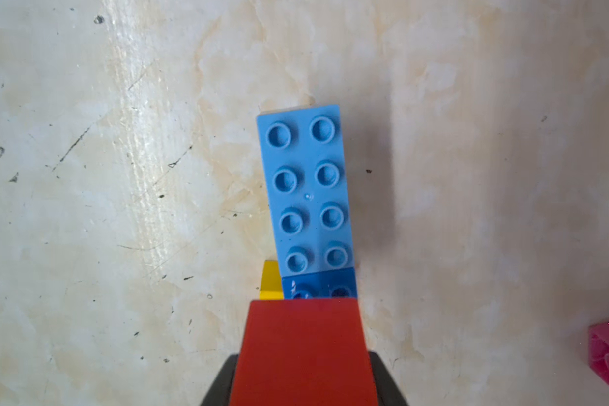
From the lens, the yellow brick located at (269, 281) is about seven inches away.
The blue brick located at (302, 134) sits five inches from the camera.
